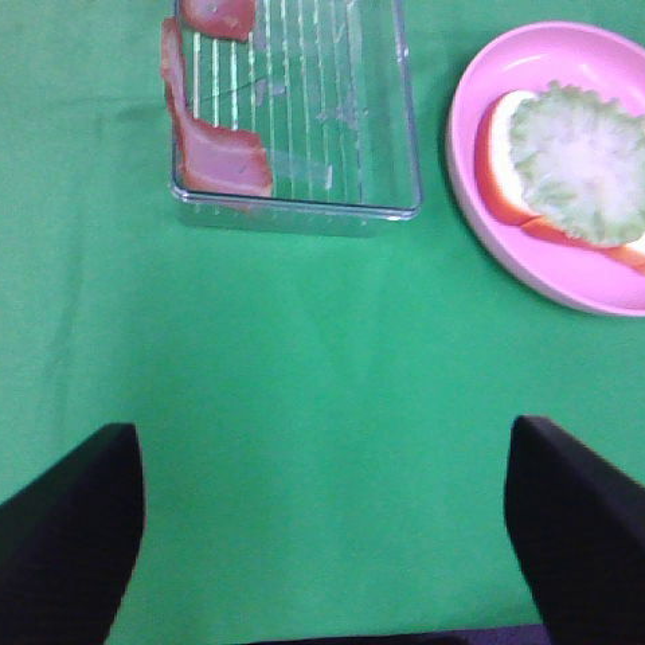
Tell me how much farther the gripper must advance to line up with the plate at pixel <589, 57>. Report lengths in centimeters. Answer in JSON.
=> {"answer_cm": 39.3}
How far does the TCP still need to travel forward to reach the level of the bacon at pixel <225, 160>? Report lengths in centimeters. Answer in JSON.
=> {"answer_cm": 28.1}
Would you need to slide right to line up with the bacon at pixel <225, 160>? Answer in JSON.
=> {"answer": false}
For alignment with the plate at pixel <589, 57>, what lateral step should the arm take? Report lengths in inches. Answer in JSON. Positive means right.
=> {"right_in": 7.6}
